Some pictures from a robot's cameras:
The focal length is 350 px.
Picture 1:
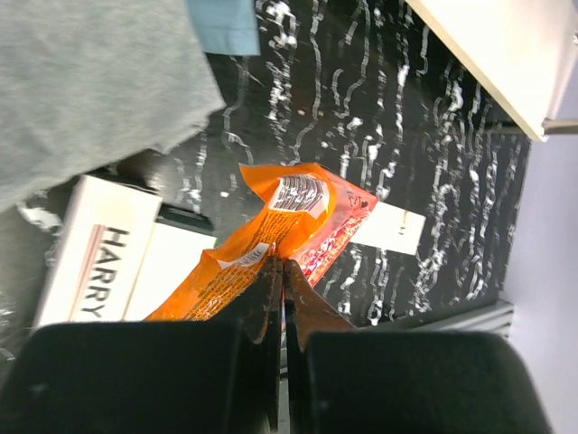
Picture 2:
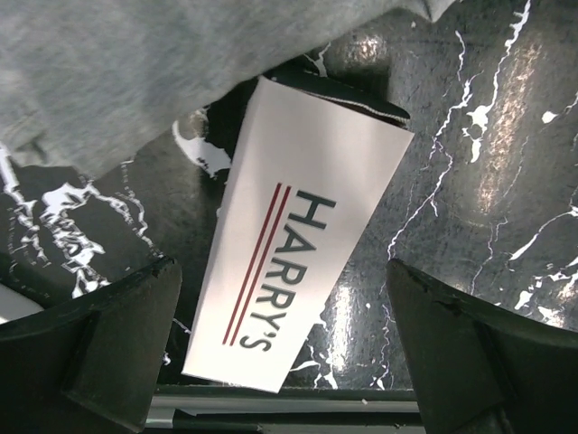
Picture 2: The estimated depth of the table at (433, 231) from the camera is 187 mm.
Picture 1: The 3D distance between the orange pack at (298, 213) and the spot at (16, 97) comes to 230 mm.
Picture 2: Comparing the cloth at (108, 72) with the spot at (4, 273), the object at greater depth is the spot at (4, 273).
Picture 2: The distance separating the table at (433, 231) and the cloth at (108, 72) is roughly 165 mm.
